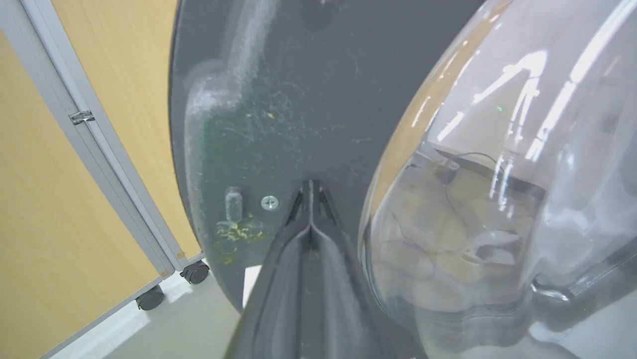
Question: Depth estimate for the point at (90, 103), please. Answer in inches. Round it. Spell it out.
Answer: Sixteen inches

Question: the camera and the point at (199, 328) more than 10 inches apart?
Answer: Yes

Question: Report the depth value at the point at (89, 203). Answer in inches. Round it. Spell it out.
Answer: Eighteen inches

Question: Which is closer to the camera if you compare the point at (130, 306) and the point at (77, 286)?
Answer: The point at (77, 286)

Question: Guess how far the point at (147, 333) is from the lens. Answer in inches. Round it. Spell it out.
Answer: Twenty-four inches

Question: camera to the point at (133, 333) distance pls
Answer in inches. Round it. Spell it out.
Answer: Twenty-four inches

